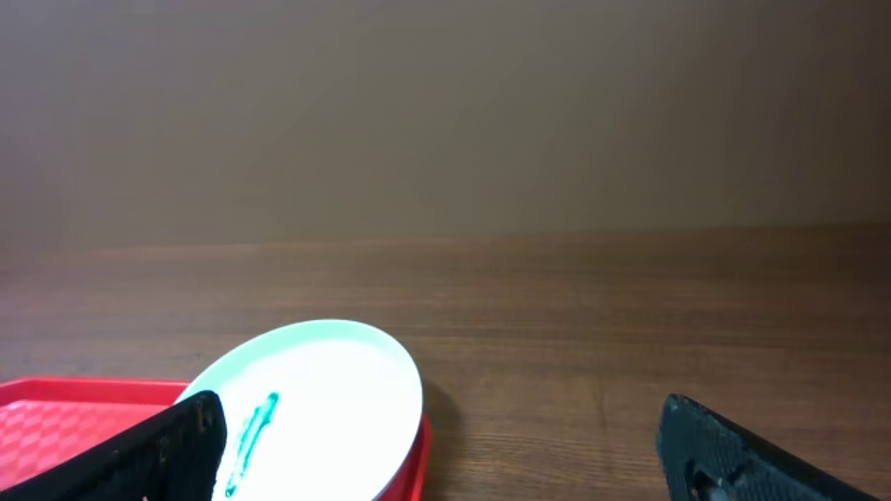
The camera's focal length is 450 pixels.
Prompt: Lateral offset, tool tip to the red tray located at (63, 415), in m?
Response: Close to 0.314 m left.

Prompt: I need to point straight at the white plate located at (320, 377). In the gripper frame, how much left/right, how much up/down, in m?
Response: The sideways and vertical offset from the gripper's axis to the white plate located at (320, 377) is 0.096 m left and 0.168 m down.

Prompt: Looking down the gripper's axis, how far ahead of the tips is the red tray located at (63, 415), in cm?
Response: Close to 20.5 cm.

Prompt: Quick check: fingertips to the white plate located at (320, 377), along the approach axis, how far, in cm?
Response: The white plate located at (320, 377) is 20.8 cm ahead.

